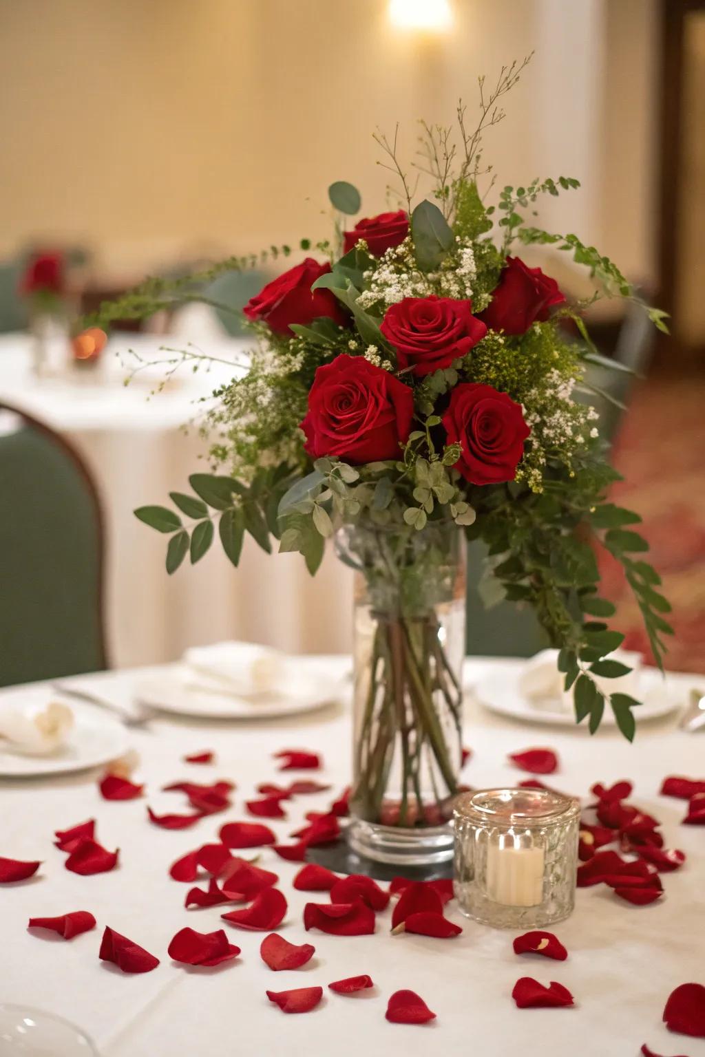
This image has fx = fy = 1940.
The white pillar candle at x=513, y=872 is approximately 0.04 m in width.
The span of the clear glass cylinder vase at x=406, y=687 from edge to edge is 0.08 m.
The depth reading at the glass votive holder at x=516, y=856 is 1.39 m.
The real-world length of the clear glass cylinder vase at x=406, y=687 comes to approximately 0.26 m.
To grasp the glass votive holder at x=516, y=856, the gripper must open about 0.09 m.
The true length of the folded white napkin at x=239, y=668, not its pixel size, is 0.10 m.
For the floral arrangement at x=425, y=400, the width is 0.40 m.
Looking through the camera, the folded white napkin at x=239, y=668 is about 1.88 m away.
